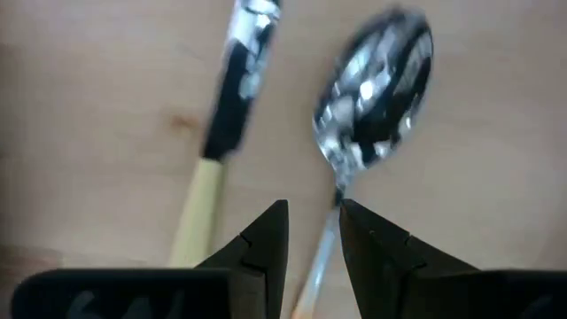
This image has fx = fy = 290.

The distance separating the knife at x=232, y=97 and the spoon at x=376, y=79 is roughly 6.4cm.
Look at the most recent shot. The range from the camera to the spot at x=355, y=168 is 13.4cm.
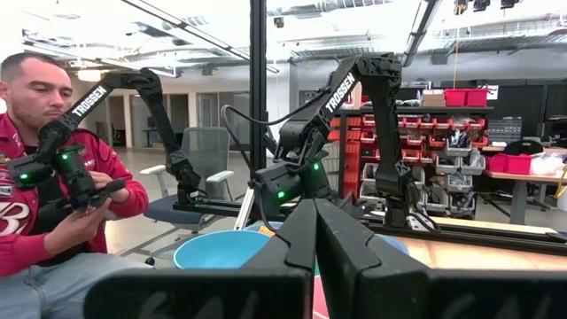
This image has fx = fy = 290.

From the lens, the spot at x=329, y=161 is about 283.8cm away.
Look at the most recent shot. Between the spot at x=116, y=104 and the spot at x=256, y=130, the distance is 459.8cm.
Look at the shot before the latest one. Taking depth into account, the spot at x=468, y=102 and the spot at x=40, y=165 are 20.8cm apart.
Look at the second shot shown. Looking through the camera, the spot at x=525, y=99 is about 358.3cm away.
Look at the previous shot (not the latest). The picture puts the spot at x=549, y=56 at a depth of 13.2cm.
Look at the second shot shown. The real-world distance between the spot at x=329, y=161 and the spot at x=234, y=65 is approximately 277.5cm.
